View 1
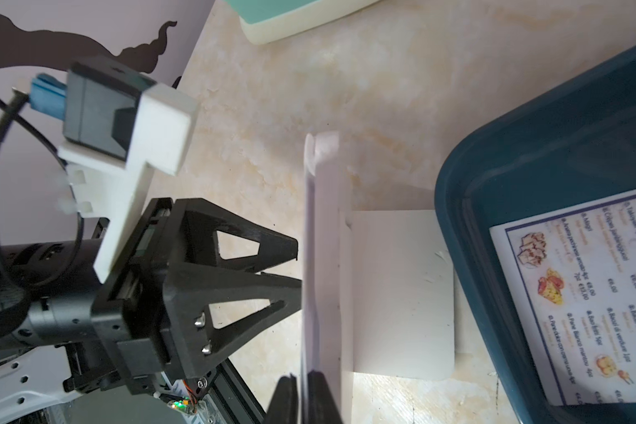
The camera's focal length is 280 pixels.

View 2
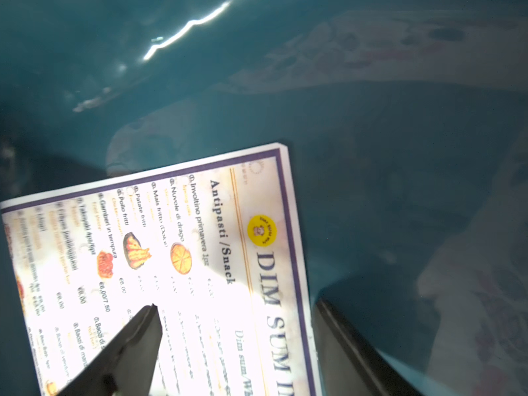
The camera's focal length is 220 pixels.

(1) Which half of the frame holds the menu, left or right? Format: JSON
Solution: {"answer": "left"}
